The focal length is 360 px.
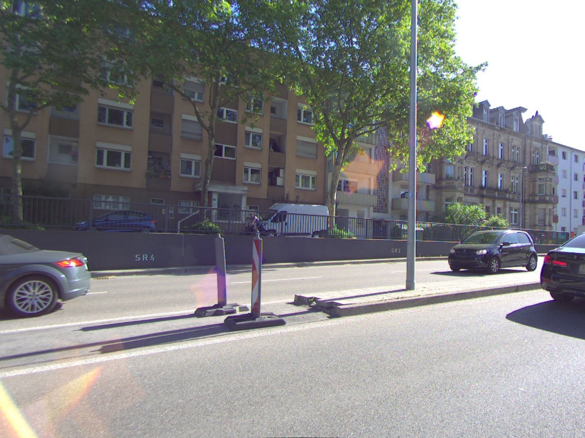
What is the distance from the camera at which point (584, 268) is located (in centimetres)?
568

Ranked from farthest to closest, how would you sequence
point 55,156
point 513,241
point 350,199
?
point 350,199
point 55,156
point 513,241

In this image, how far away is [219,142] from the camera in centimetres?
2797

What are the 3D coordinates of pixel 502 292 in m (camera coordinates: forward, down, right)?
(7.48, 1.51, 4.45)

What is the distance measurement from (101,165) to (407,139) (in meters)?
22.6

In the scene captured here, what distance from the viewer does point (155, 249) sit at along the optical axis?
42.3 feet

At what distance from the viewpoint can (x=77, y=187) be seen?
922 inches

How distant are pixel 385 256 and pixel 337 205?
51.3 feet

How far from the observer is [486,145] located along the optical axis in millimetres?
44446

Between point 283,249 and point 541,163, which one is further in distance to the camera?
point 541,163

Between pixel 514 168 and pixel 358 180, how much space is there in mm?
26700

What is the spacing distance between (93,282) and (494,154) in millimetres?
49397

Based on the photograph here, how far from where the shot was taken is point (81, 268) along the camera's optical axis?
245 inches

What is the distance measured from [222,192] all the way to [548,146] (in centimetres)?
5195

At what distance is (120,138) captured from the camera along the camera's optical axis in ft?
80.8

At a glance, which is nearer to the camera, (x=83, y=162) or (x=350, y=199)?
(x=83, y=162)

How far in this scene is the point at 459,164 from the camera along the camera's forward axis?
38700mm

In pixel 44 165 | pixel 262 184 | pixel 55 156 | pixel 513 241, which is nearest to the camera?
pixel 513 241

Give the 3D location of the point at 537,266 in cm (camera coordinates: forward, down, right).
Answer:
(627, 82, 437)

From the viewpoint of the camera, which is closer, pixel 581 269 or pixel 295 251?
pixel 581 269

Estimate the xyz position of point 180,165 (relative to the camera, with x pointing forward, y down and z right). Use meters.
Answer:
(26.77, -3.76, -8.25)

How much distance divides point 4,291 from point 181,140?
22.1m

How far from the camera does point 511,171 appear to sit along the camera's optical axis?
46941 mm
